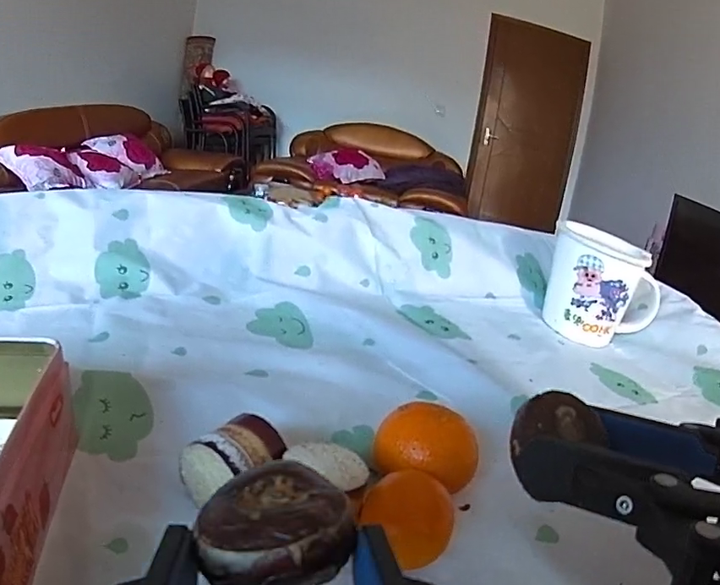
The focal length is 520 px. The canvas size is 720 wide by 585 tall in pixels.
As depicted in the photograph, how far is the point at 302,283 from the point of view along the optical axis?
16.93 inches

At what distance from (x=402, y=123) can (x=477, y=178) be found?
31.01 inches

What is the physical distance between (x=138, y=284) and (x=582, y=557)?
0.346 meters

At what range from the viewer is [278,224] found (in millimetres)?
438

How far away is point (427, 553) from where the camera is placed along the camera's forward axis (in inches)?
6.41

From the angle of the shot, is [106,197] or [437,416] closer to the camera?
[437,416]

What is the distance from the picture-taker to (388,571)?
89mm

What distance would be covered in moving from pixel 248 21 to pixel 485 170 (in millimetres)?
2483

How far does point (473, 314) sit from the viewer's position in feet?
1.500

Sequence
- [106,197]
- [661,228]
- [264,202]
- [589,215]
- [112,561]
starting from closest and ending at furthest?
[112,561]
[106,197]
[264,202]
[661,228]
[589,215]

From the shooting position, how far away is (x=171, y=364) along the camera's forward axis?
280mm

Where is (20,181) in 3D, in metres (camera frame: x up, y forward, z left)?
(0.614, 2.032, 1.543)

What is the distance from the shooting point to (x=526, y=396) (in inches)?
12.23

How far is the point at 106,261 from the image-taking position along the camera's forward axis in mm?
369

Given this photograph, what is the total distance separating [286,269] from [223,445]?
26.8cm

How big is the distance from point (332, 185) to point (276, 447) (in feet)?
10.770

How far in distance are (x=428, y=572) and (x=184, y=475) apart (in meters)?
0.104

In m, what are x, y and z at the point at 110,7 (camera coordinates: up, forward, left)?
(2.228, 3.088, 1.665)

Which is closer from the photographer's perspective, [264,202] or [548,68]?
[264,202]

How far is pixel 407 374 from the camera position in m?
0.325

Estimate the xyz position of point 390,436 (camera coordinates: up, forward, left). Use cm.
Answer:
(-6.1, 21.5, -1.4)

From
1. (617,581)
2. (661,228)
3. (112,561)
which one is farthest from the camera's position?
(661,228)

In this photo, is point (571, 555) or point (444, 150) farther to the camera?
point (444, 150)
